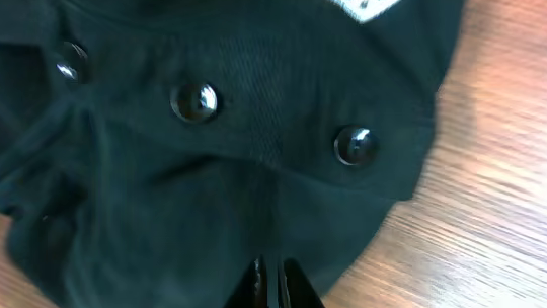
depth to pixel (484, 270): 13.4 centimetres
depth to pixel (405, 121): 12.0 centimetres
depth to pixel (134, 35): 12.1 centimetres
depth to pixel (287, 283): 7.4 centimetres
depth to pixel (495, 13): 10.4 centimetres
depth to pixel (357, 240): 14.4 centimetres
